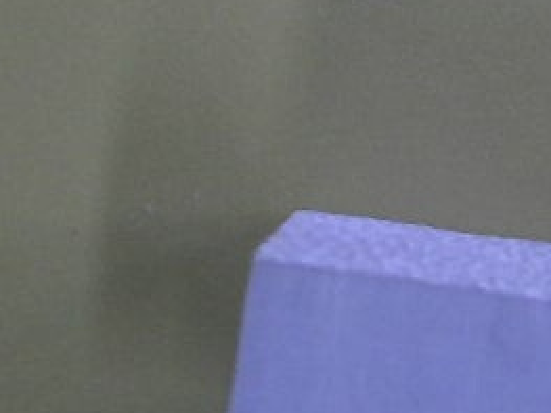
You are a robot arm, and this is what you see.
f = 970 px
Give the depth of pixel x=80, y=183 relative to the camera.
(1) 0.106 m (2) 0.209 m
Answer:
(2) 0.209 m
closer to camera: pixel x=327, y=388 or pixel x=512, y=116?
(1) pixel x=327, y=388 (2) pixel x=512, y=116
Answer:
(1) pixel x=327, y=388
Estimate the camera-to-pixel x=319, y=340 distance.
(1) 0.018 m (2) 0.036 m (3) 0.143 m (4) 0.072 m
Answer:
(3) 0.143 m
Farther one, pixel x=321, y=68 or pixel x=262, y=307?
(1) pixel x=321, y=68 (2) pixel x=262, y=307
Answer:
(1) pixel x=321, y=68
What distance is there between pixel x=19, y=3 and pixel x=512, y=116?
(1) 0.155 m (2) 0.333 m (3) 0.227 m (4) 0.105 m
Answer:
(4) 0.105 m
